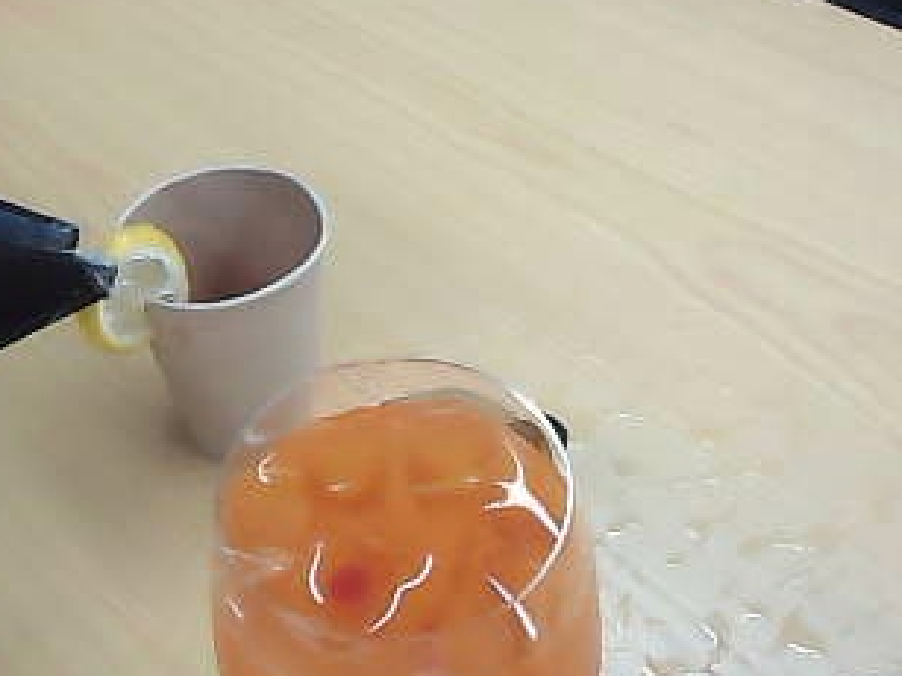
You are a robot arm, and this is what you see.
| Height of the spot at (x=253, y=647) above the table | 182 mm |
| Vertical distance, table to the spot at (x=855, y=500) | 0 mm |
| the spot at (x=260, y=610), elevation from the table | 187 mm |
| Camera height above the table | 386 mm |
